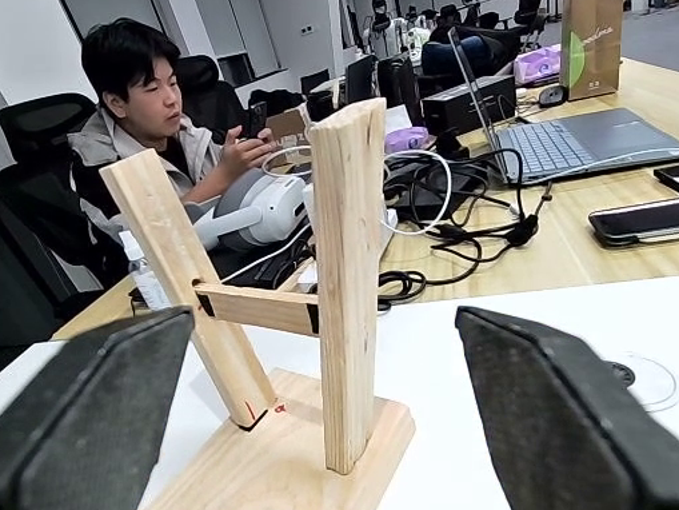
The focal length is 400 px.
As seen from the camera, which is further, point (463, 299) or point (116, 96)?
point (116, 96)

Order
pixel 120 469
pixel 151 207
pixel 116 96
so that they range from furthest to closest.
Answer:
pixel 116 96 > pixel 151 207 > pixel 120 469

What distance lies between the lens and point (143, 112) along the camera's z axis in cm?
102.6

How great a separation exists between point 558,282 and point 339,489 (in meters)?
0.32

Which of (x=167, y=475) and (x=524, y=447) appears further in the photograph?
(x=167, y=475)

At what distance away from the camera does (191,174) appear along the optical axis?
118.6 cm

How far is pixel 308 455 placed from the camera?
27.5cm

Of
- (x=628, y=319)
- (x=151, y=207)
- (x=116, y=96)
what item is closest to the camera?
(x=151, y=207)

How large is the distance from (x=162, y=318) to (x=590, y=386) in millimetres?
79

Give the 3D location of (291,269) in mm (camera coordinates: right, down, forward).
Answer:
(-73, 22, 614)

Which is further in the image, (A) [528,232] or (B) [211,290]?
(A) [528,232]

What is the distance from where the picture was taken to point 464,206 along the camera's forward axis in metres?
0.68

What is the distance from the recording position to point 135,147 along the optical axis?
41.05 inches

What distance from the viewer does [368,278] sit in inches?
8.30

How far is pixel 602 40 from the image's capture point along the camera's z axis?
3.447 ft

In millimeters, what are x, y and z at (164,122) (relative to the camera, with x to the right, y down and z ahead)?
(-449, -338, 1058)

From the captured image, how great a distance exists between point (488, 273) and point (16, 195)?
1.33m

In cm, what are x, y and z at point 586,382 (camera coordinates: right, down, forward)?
(3.7, 1.9, 6.2)

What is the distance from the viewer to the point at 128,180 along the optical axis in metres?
0.26

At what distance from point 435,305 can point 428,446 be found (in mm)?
178

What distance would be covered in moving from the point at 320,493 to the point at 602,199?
544 mm

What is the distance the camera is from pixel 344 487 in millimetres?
247

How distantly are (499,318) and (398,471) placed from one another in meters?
0.23
